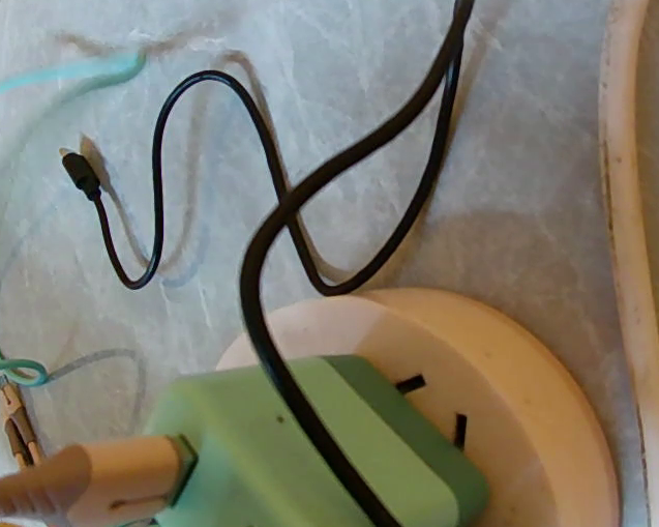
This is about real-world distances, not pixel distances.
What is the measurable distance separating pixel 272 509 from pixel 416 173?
0.09 meters

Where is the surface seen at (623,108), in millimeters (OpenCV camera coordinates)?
(58, -30, 127)

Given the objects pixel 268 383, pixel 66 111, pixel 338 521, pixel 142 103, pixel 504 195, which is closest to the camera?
pixel 338 521

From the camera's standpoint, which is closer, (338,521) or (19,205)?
(338,521)

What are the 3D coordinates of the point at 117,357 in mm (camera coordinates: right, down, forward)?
(-78, 35, 245)

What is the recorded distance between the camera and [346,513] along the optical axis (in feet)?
0.33

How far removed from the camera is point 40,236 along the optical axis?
285 mm

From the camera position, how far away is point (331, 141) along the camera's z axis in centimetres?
17.7

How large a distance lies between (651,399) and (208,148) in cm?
14.4

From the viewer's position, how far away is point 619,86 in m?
0.13

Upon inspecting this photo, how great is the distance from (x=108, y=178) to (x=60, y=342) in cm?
7.7

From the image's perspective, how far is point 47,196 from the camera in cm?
28.1

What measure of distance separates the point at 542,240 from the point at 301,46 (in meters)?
0.09

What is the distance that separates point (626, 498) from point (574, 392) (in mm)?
26

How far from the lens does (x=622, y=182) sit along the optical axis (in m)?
0.13

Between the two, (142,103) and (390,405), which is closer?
(390,405)

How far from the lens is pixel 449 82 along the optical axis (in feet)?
0.50

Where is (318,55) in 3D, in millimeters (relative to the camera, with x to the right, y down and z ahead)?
(-3, -55, 179)

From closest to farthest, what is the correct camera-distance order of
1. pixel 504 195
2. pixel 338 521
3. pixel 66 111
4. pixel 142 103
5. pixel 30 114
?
pixel 338 521, pixel 504 195, pixel 142 103, pixel 66 111, pixel 30 114

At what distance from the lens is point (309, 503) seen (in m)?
0.10

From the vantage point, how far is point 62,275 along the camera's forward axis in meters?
0.27

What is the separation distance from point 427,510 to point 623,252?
6.3 cm

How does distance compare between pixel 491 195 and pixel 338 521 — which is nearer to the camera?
pixel 338 521
